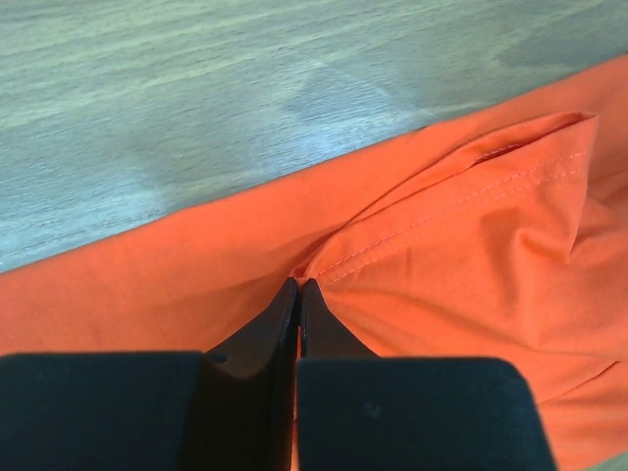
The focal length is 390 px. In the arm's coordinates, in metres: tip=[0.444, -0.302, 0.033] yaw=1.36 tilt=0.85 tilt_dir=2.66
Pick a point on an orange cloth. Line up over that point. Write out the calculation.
Orange cloth: pixel (469, 235)
Going straight down, the gripper lands at: (295, 278)
Gap right in the image ≈ 0.082 m
Gap up in the image ≈ 0.015 m
Image right, in the arm's axes = (cos(yaw), sin(yaw)) = (cos(1.36), sin(1.36)) = (0.209, 0.978)
Image up, in the arm's axes = (-sin(yaw), cos(yaw)) = (-0.978, 0.209)
Move = gap right × image right + gap up × image up = 0.082 × (0.209, 0.978) + 0.015 × (-0.978, 0.209) = (0.002, 0.083) m
Target = tip + move = (0.444, -0.302) + (0.002, 0.083) = (0.446, -0.219) m
Distance to move = √(0.002² + 0.083²) = 0.083 m
Lined up already (within 0.02 m)? 0.083 ≥ 0.02, so no
